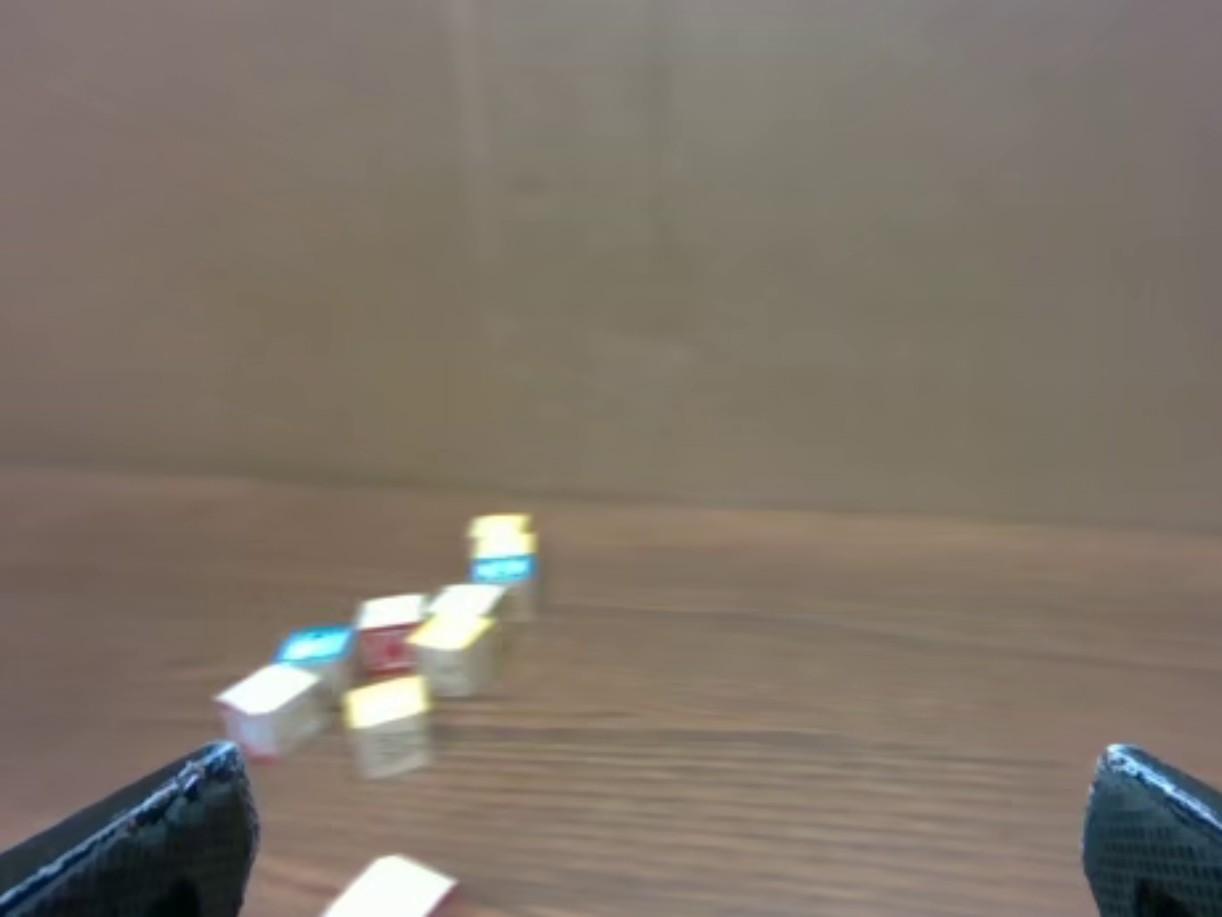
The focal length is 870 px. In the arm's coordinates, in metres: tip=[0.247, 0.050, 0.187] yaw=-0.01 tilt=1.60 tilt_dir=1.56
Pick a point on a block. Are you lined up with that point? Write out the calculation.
Block: pixel (274, 708)
Going straight down, the gripper lands: below the image
Gap right in the image ~ -0.192 m
Gap up in the image ~ 0.251 m
Image right, in the arm's axes = (cos(yaw), sin(yaw)) = (cos(-0.01), sin(-0.01)) = (1.000, -0.010)
Image up, in the arm's axes = (-sin(yaw), cos(yaw)) = (0.010, 1.000)
Move = gap right * image right + gap up * image up = -0.192 * (1.000, -0.010) + 0.251 * (0.010, 1.000) = (-0.189, 0.253) m
Goal = tip + move = (0.247, 0.050) + (-0.189, 0.253) = (0.058, 0.303) m
Length of the move = sqrt((-0.189)**2 + 0.253**2) = 0.316 m
Lined up (within 0.02 m)? 0.316 >= 0.02, so no
